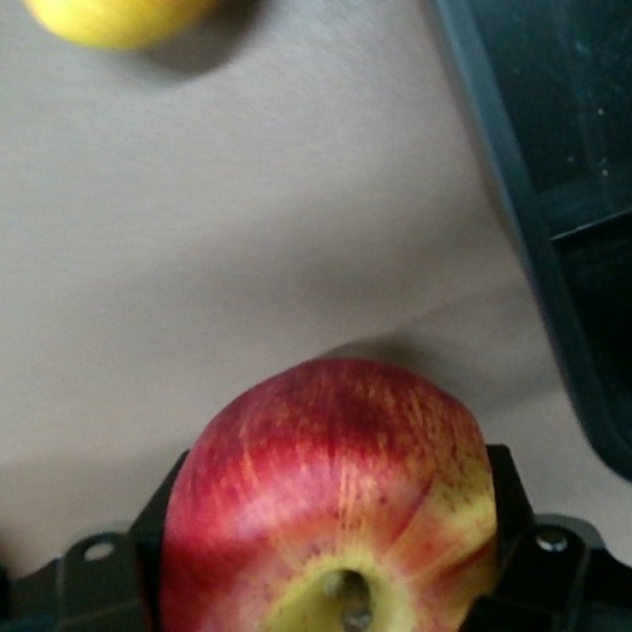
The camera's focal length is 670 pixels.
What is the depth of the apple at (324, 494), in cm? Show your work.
True span ≈ 6.1 cm
Edges: (170, 494), (493, 494)
Span in pixels = 493 - 170 = 323 px
Distance from the camera = focal length * true span / span in pixels = 670 * 6.1 / 323 = 12.7 cm
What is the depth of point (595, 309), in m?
0.13
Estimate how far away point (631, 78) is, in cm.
16.9
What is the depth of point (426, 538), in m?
0.12
